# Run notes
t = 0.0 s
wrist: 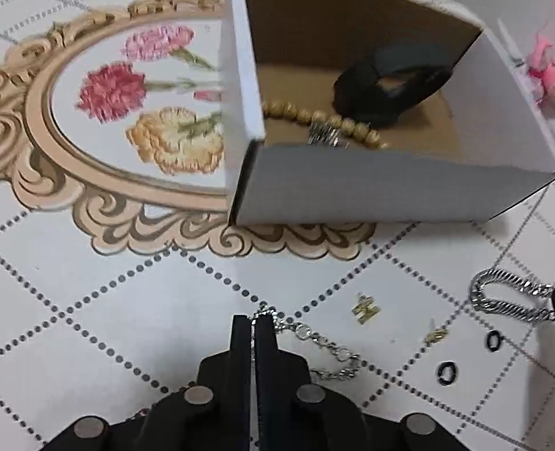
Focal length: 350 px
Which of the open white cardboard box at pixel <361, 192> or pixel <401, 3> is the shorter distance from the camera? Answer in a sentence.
The open white cardboard box at pixel <361, 192> is the nearer one.
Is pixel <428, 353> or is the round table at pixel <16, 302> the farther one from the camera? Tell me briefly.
Pixel <428, 353>.
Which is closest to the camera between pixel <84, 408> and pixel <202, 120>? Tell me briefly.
Pretty sure it's pixel <84, 408>.
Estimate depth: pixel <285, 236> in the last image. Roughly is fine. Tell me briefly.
18 cm or so.
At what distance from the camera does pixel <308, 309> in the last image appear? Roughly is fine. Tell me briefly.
Depth: 16 cm.
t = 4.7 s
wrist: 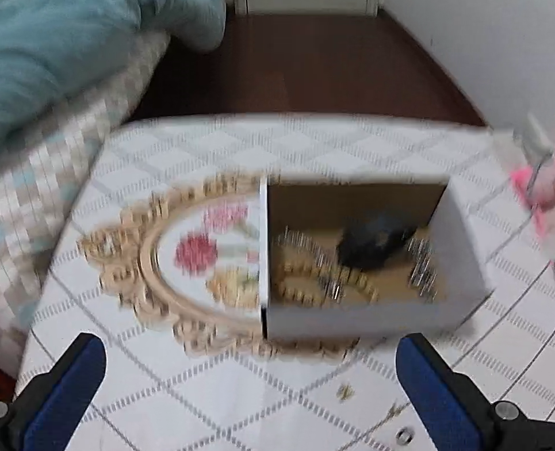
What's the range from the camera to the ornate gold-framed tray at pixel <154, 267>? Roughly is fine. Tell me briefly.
33 cm.
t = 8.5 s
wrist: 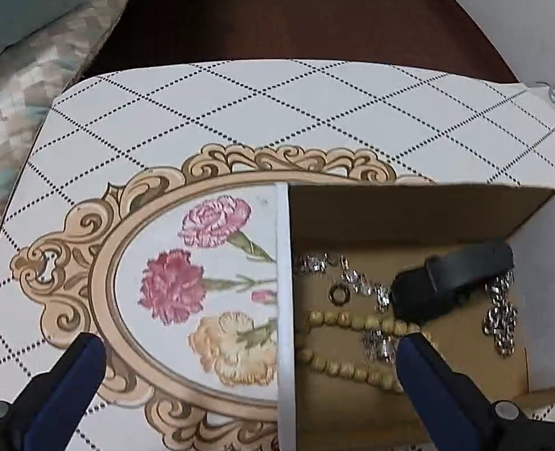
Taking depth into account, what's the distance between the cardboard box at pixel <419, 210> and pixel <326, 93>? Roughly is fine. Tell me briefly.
~16 cm
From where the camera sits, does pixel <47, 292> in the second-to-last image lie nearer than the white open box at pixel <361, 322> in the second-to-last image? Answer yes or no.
no
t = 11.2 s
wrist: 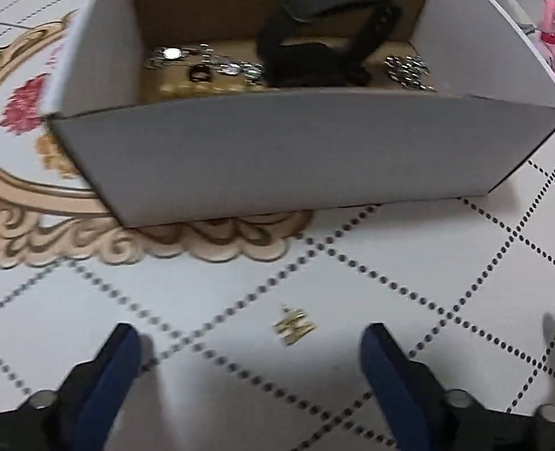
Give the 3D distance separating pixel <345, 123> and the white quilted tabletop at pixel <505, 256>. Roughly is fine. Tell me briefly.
My estimate is 12 cm.
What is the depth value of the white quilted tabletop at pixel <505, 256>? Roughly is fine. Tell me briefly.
It's roughly 15 cm from the lens.
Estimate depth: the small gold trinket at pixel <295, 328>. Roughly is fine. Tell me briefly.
Maybe 13 cm.
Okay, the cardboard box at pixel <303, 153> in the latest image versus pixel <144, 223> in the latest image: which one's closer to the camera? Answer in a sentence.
It looks like the cardboard box at pixel <303, 153> in the latest image is nearer.
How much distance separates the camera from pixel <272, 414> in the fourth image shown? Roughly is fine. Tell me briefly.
That's 11 cm.
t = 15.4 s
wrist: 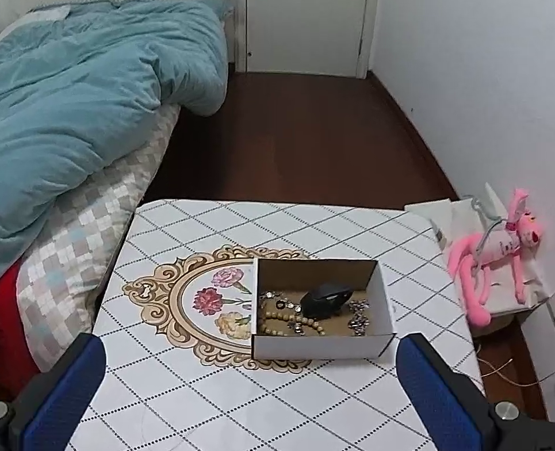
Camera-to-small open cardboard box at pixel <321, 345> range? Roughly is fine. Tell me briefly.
41 cm or so.
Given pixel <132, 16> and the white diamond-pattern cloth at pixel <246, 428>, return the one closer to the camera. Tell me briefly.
The white diamond-pattern cloth at pixel <246, 428> is in front.
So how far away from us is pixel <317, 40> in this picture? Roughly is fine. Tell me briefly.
The camera is 217 cm from pixel <317, 40>.
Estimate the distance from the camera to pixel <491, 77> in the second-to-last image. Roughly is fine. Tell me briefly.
Pixel <491, 77> in the second-to-last image sits about 14 cm away.
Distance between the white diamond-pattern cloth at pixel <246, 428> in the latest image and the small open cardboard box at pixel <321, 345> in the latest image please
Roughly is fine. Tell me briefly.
Close to 14 cm.
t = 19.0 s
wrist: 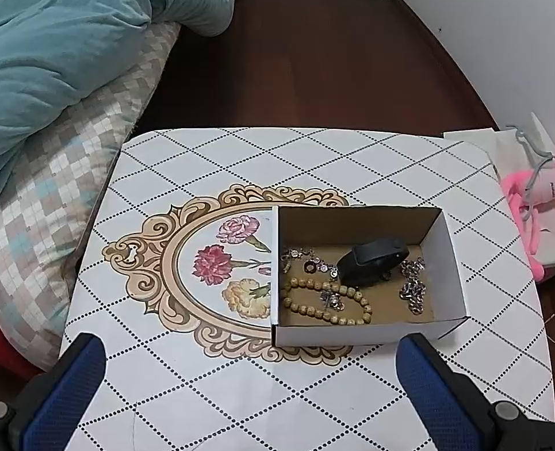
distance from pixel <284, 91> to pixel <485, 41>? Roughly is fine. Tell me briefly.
Close to 84 cm.
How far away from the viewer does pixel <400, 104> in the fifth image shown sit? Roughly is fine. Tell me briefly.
Close to 190 cm.
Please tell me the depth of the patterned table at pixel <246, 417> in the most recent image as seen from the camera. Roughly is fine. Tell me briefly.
Estimated at 29 cm.
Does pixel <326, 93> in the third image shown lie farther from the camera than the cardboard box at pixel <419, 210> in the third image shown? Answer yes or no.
yes
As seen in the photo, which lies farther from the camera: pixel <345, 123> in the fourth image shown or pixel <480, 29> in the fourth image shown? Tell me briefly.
Pixel <480, 29> in the fourth image shown, I'd say.
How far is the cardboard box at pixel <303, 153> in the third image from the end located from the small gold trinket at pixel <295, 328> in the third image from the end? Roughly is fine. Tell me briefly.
Best guess: 6 cm.
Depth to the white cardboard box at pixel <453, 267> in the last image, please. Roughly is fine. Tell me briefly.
Depth: 31 cm.
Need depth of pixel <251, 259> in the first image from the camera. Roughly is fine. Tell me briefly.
I'd estimate 17 cm.
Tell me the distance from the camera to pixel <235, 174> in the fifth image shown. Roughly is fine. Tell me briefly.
Depth: 146 cm.
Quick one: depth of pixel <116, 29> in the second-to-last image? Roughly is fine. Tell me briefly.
Its depth is about 111 cm.
